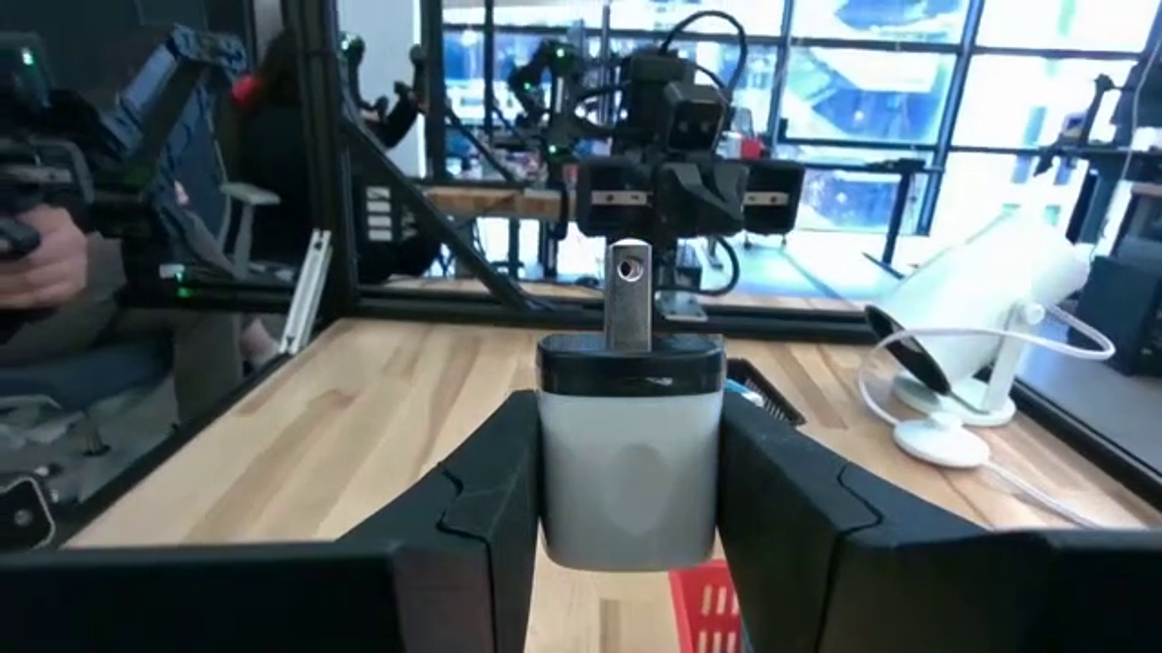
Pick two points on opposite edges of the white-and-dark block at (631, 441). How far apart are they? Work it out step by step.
Actual span ≈ 5.4 cm
Opposite edges: (631, 243), (631, 570)
Span in pixels = 570 - 243 = 327 px
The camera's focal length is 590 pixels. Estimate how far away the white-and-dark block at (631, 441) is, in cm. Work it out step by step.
Depth = focal length * actual span / span in pixels = 590 * 5.4 / 327 = 9.7 cm
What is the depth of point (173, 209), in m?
0.71
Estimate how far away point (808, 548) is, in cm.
6.8
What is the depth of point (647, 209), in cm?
47.4
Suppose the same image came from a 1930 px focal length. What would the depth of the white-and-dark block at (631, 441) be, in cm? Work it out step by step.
Depth = focal length * actual span / span in pixels = 1930 * 5.4 / 327 = 31.9 cm
